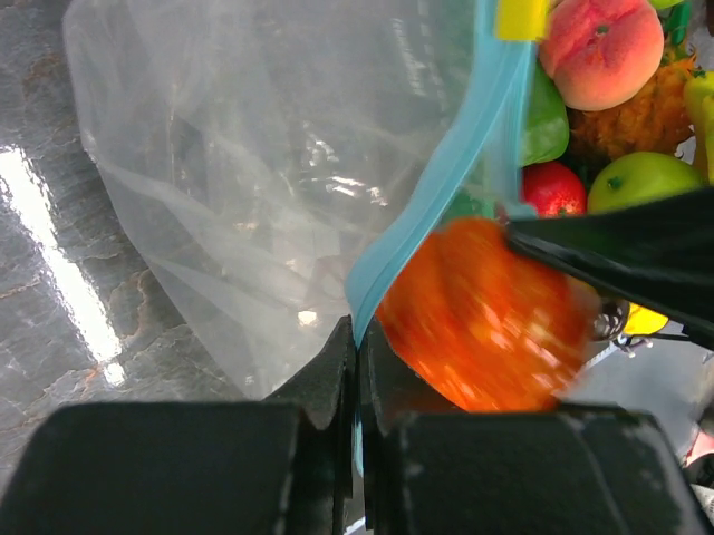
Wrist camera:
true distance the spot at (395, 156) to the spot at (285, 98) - 9 cm.
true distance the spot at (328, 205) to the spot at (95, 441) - 28 cm.
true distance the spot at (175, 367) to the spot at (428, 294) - 22 cm.
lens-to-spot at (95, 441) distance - 3 cm.
